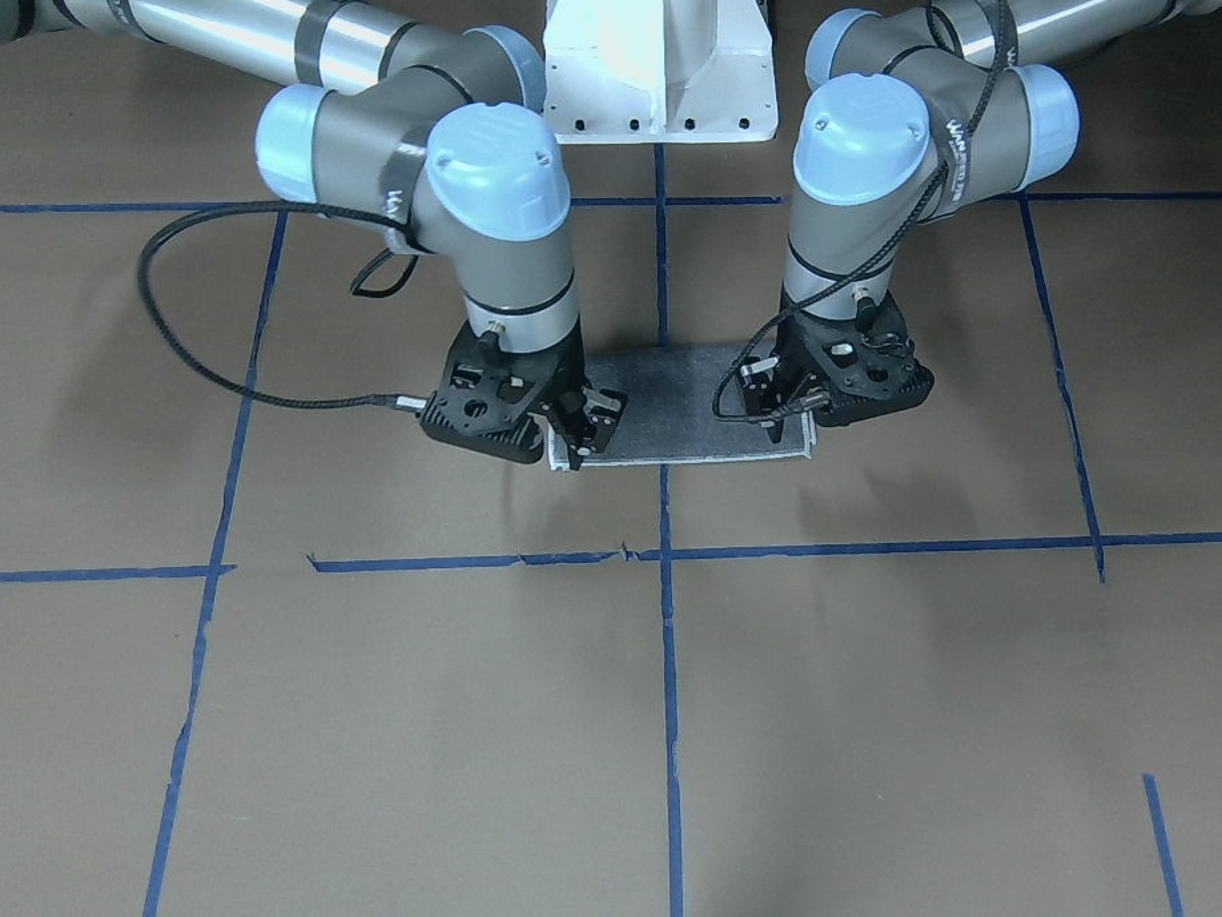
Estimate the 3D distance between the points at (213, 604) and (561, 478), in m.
0.32
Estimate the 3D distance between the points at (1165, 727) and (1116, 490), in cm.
21.9
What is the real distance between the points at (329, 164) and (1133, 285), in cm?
79.2
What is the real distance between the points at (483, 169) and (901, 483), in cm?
51.2
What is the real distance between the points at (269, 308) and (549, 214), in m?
0.52
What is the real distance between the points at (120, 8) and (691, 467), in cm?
57.4
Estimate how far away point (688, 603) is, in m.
0.81
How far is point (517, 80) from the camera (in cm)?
65.8
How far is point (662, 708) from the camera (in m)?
0.78
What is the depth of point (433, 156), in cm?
51.2
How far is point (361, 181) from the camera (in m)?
0.54
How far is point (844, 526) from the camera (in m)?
0.85
